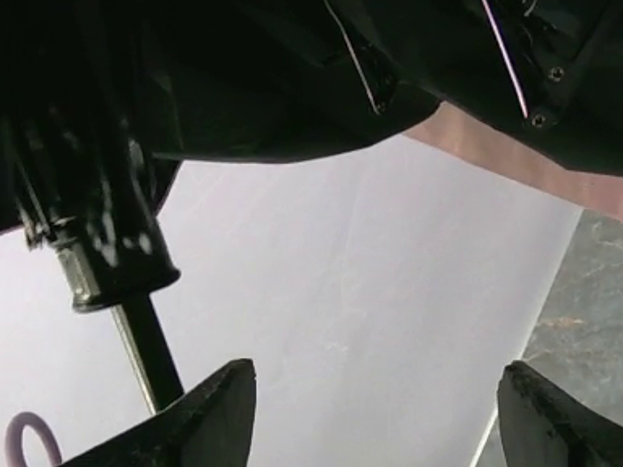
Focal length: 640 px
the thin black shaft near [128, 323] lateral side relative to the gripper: left
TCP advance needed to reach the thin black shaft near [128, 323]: 0.029 metres
